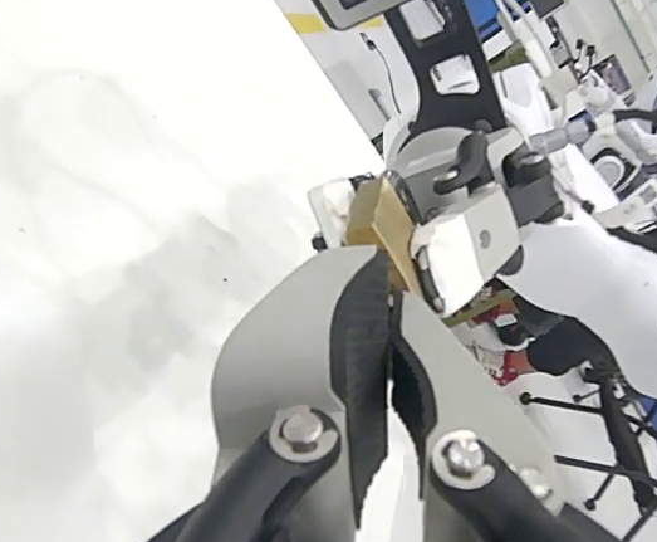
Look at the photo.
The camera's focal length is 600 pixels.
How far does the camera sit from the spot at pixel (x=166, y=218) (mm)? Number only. 364
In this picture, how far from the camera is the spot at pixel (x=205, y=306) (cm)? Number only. 35.2
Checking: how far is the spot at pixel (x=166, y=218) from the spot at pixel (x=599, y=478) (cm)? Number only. 323.5
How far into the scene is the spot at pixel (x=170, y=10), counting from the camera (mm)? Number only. 484
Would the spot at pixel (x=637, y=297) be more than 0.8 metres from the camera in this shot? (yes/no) no
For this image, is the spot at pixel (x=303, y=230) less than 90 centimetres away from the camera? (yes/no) yes
